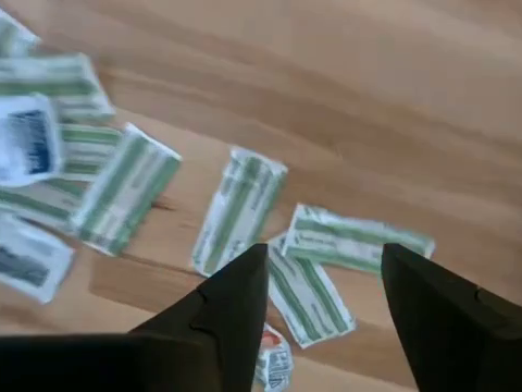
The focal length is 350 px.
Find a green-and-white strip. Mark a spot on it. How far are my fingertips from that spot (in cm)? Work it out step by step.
Where the fingertips would meet: at (331, 255), depth ≈ 10.9 cm
Green-and-white strip: at (134, 178), depth ≈ 20.7 cm
Ahead = object depth - fingertip depth = 20.7 - 10.9 = 9.8 cm
Right of the fingertips ≈ -10.7 cm
Down from the fingertips ≈ -2.9 cm
Straight-line distance = sqrt(ahead^2 + right^2 + down^2) = sqrt(9.8^2 + (-10.7)^2 + (-2.9)^2) = 14.8 cm
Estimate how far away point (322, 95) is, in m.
0.189
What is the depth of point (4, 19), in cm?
18.3
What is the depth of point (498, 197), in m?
0.201
